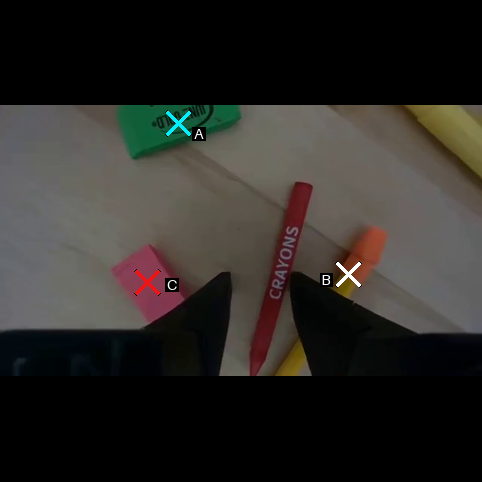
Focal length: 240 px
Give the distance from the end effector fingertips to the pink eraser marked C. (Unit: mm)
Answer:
50 mm
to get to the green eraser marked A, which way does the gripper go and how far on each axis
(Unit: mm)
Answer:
35 mm to the left / 67 mm up / 9 mm forward
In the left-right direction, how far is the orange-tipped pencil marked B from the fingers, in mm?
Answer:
35 mm to the right
